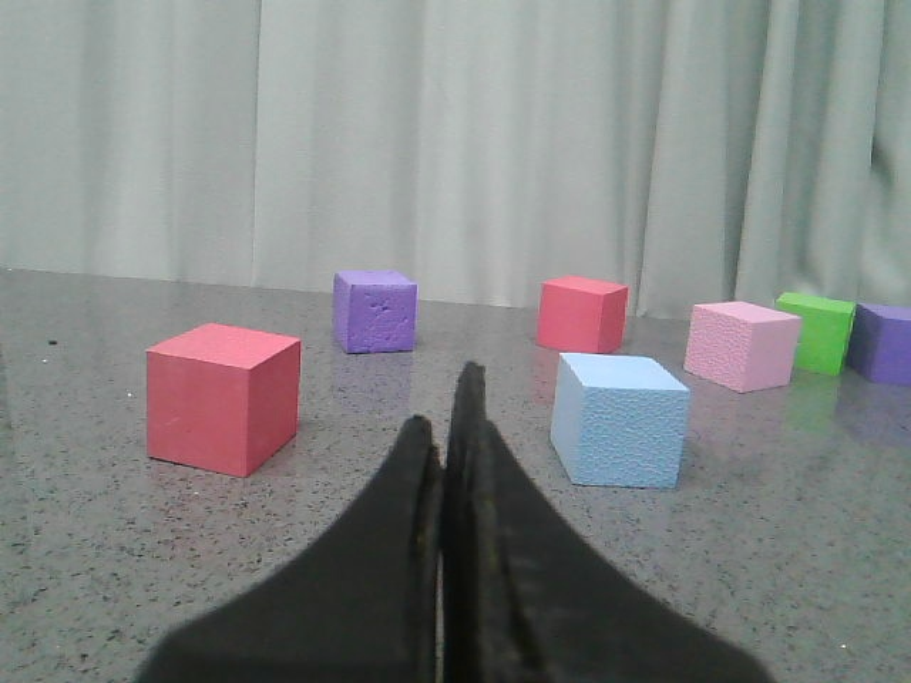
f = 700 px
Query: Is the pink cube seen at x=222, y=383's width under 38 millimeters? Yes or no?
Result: no
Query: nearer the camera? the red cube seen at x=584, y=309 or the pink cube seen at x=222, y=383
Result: the pink cube
